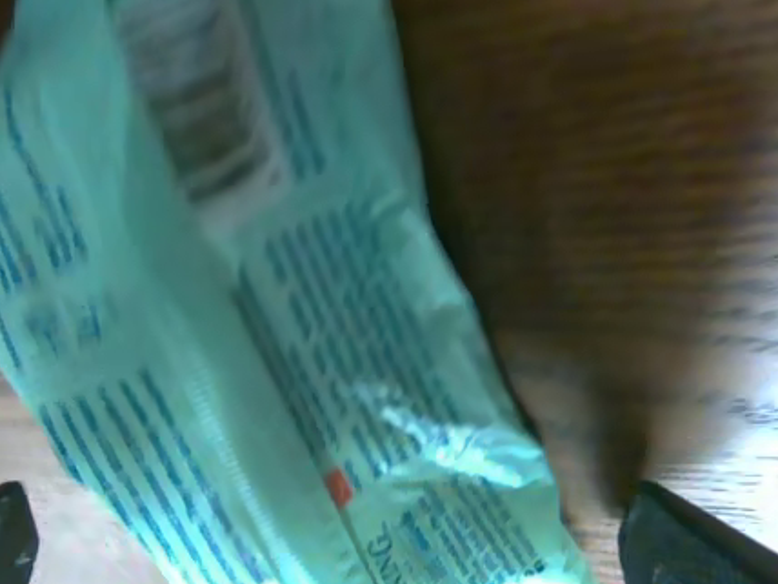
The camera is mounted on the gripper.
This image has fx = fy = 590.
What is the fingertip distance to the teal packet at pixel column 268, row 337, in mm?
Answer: 35
